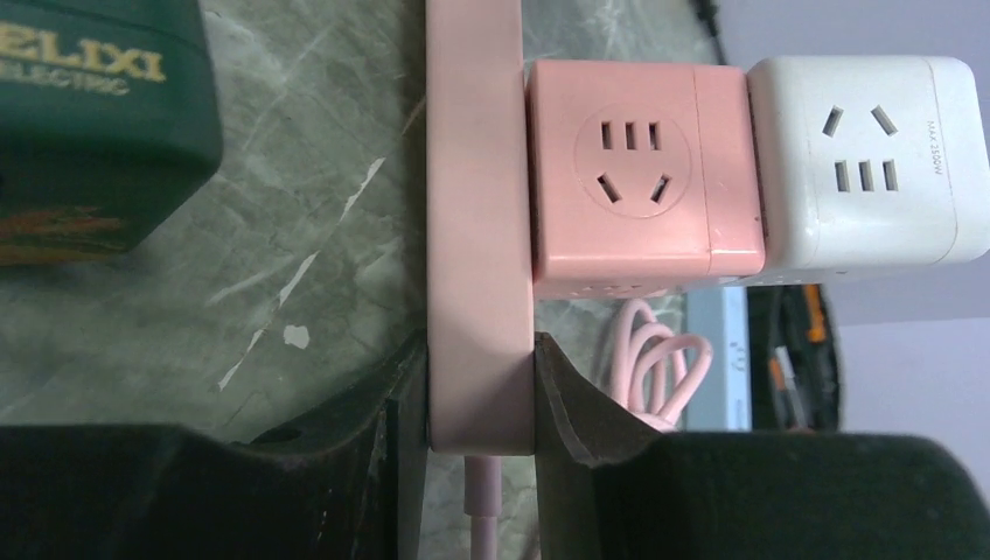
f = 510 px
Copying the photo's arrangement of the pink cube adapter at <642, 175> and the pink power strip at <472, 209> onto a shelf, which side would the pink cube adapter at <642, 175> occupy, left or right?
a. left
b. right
b
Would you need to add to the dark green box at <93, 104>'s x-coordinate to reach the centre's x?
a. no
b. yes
b
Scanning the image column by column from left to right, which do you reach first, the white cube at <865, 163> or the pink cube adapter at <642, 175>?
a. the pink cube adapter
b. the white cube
a
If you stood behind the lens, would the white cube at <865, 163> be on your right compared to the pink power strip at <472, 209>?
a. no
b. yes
b
